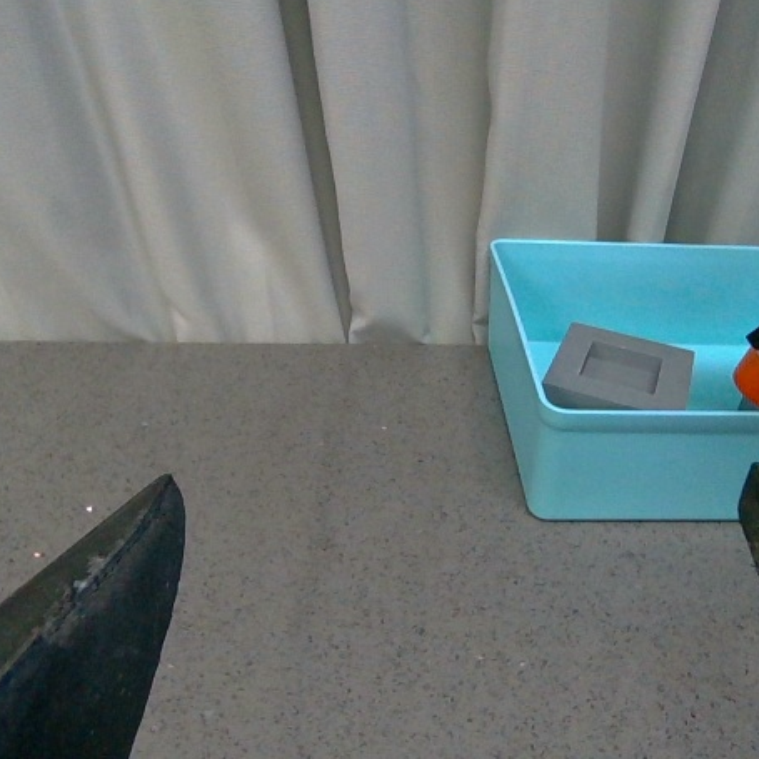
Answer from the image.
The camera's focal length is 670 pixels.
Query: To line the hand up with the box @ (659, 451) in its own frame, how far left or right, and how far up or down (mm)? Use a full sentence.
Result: The gripper should go 153 millimeters right and 178 millimeters down.
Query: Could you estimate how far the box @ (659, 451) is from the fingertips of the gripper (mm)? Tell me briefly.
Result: Distance from the fingertips to the box @ (659, 451): 338 millimeters.
